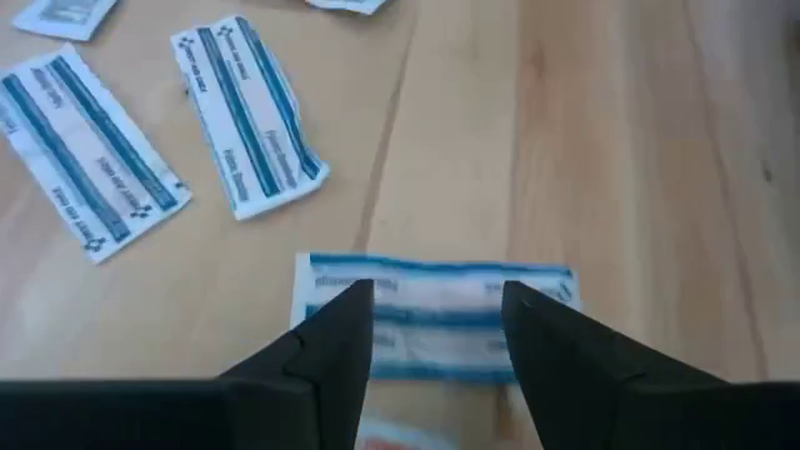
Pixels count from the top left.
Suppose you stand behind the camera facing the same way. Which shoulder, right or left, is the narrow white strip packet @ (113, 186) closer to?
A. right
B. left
B
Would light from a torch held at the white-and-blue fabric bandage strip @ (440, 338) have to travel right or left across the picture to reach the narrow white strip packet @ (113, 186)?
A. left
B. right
A
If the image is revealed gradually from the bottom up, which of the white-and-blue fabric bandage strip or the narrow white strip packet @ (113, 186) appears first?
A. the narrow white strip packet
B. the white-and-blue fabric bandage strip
B
